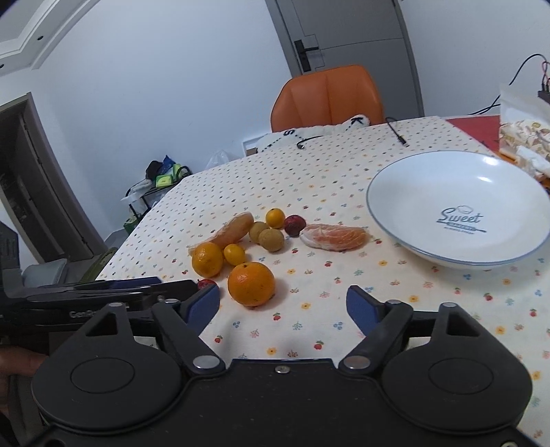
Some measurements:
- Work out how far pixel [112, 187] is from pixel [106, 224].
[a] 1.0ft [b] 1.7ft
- b
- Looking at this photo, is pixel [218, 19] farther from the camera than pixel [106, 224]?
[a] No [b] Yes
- a
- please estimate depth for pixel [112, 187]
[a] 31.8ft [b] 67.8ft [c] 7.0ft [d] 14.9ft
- c
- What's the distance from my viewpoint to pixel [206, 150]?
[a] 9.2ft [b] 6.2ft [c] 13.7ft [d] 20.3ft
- b
